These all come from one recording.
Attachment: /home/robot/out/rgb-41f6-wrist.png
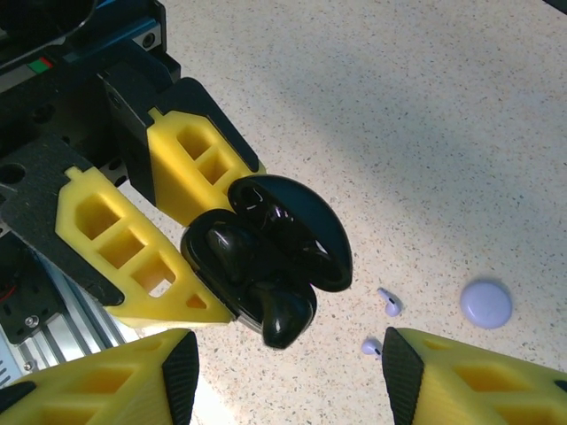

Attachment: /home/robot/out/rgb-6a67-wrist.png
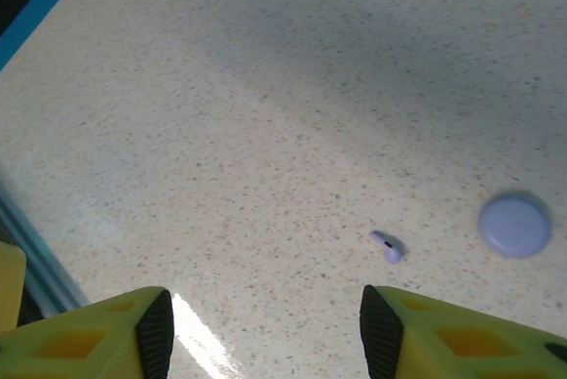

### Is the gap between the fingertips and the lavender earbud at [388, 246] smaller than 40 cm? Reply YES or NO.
YES.

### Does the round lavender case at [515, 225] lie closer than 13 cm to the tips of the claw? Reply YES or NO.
NO.

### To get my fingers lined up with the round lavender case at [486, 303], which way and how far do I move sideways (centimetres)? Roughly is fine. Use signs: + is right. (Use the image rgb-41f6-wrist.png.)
+21

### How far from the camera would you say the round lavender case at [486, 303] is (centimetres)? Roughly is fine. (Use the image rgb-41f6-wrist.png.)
36

